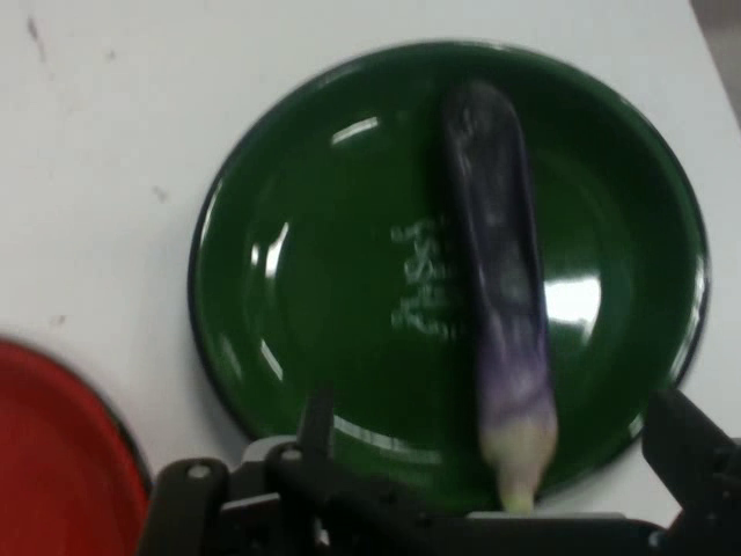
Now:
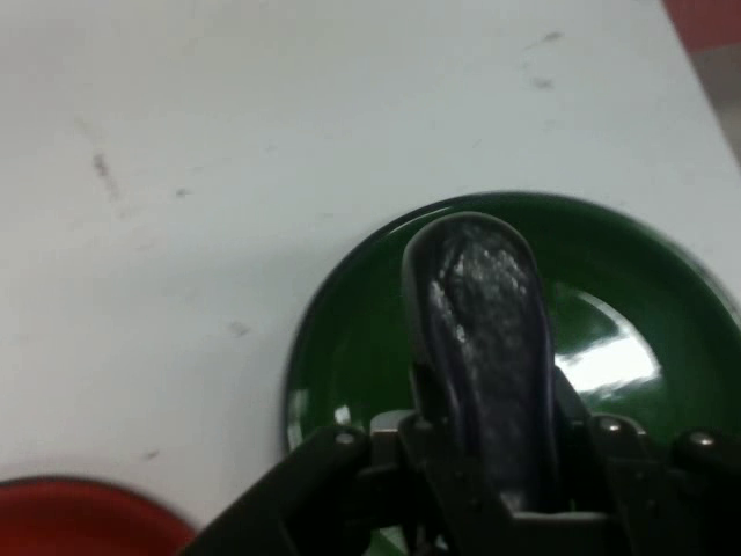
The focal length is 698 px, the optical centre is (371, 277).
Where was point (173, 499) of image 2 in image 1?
[80, 360]
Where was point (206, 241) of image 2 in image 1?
[133, 105]
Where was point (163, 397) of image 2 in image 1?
[77, 260]
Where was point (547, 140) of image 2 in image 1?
out of view
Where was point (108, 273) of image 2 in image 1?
[30, 136]
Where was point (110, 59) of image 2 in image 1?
out of view
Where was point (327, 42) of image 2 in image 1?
out of view
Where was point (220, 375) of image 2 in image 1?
[138, 240]
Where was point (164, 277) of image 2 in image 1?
[87, 140]
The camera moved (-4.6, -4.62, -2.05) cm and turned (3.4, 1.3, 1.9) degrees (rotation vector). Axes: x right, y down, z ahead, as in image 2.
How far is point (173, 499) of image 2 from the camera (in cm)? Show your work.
Match in image 1: (80, 360)
Lens distortion: small
With the camera's turn undone = (80, 360) rotated by (-3.4, -1.3, -1.9) degrees = (62, 413)
Parallax in x = 62 - 173 = -111 px
Pixels from centre = 62 - 371 = -309 px
Depth = (focal length * move right - pixels from centre * move ahead) / parallax = (698 * (-4.6) - (-309) * (-2.05)) / (-111) = (-3210.8 - 633.45) / (-111) = -3844.25 / (-111) = 34.6 cm
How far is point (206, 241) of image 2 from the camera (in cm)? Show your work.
Match in image 1: (133, 105)
Lens distortion: small
With the camera's turn undone = (133, 105) rotated by (-3.4, -1.3, -1.9) degrees = (113, 155)
Parallax in x = 113 - 206 = -93 px
Pixels from centre = 113 - 371 = -258 px
Depth = (focal length * move right - pixels from centre * move ahead) / parallax = (698 * (-4.6) - (-258) * (-2.05)) / (-93) = (-3210.8 - 528.9) / (-93) = -3739.7 / (-93) = 40.2 cm
